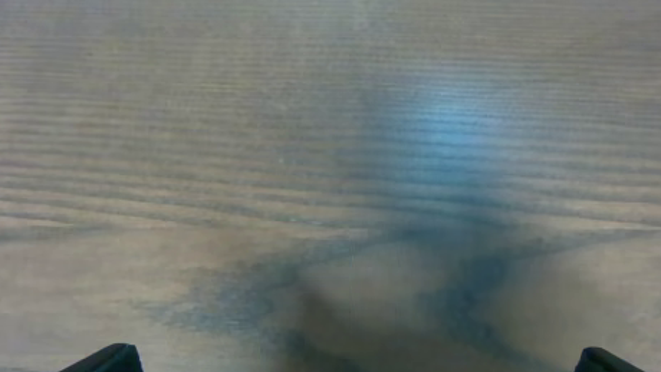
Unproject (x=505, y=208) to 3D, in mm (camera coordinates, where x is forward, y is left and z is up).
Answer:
(207, -79, -10)

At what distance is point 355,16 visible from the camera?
0.26m

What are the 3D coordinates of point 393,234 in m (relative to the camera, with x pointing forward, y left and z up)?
(0.205, -0.028, -0.022)

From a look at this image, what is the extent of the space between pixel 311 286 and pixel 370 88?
0.349ft

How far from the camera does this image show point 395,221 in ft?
0.68

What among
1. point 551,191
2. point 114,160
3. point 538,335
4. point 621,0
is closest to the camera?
point 538,335

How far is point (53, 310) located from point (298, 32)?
18.0 centimetres

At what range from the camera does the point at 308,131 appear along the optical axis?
0.23 meters

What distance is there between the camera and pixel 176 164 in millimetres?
228

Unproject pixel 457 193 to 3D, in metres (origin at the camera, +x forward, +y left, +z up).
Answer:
(0.212, -0.058, -0.003)

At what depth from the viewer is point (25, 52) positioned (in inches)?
10.49

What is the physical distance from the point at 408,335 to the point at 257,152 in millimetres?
110

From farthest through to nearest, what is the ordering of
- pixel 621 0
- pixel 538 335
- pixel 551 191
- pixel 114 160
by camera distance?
pixel 621 0
pixel 114 160
pixel 551 191
pixel 538 335

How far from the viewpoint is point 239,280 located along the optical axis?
0.20m

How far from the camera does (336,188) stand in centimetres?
21.7

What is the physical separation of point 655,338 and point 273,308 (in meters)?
0.16

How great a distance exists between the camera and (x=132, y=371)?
3.67 inches

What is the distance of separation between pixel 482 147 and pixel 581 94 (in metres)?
0.06

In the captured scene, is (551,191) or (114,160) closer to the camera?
(551,191)

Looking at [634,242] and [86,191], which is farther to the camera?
[86,191]

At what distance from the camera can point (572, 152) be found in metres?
0.22

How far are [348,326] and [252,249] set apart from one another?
0.05 metres

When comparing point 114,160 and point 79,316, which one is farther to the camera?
point 114,160
